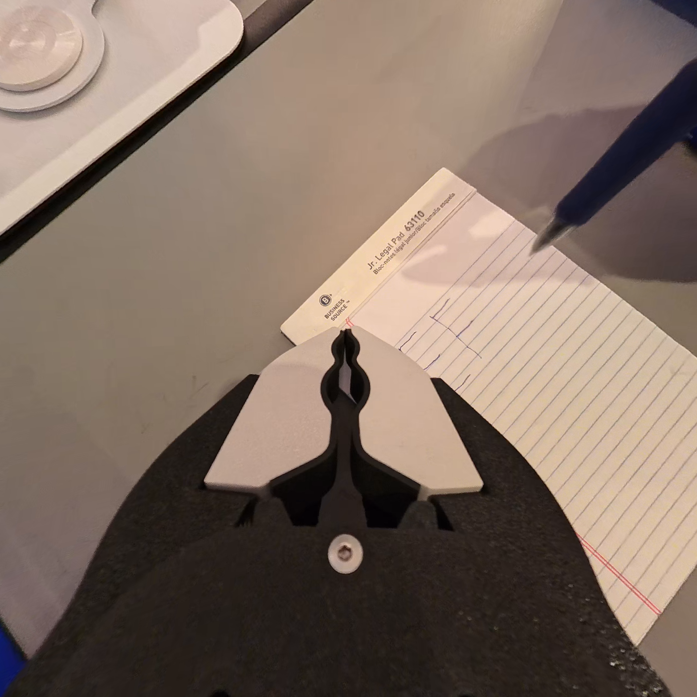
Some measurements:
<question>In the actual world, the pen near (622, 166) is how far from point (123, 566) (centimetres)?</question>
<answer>~15 centimetres</answer>
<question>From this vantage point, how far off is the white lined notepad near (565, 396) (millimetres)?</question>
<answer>Looks like 139 millimetres.</answer>
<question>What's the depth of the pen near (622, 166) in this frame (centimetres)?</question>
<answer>Maybe 8 centimetres.</answer>
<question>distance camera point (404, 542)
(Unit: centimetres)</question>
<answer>It's about 5 centimetres away.</answer>
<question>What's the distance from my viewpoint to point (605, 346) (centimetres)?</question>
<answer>Its depth is about 14 centimetres.</answer>
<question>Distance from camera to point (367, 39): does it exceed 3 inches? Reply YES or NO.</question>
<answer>YES</answer>
